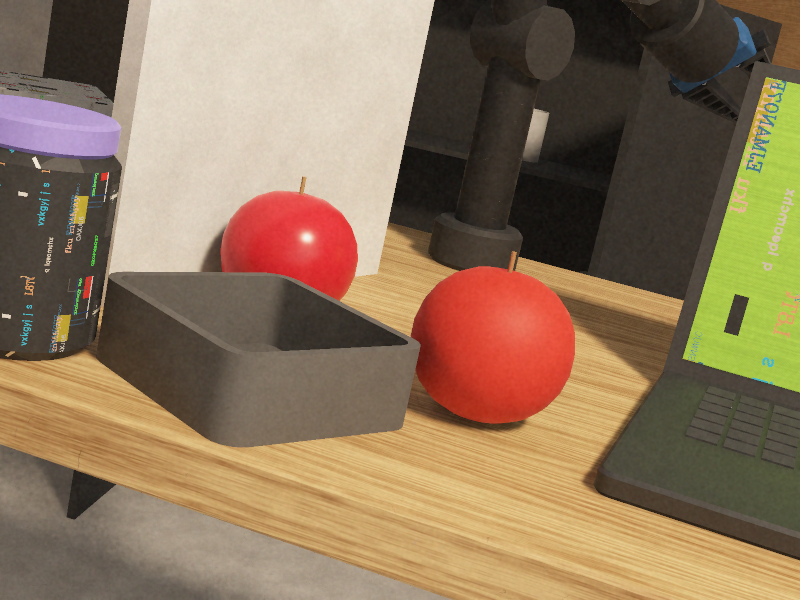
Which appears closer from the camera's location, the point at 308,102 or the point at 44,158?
the point at 44,158

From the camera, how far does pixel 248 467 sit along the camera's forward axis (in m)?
0.502

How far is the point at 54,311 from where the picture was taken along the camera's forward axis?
1.819 feet

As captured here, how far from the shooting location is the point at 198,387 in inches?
20.43

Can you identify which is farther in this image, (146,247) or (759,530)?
(146,247)

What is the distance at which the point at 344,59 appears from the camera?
0.774 meters

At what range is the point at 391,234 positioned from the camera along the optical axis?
1.039 m

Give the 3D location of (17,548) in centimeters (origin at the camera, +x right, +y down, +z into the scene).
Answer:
(-55.8, 36.2, 179.4)

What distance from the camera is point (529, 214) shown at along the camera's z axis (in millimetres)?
2310

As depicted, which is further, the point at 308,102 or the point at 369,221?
the point at 369,221

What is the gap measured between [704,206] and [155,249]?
1.411 meters

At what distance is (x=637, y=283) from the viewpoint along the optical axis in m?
1.835

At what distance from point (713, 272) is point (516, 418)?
20.8 cm

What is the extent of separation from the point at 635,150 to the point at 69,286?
1.247 meters

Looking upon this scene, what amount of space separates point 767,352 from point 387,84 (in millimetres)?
301

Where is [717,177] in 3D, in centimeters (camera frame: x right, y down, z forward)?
(50.4, -19.4, 195.2)

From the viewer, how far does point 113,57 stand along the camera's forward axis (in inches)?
125.47
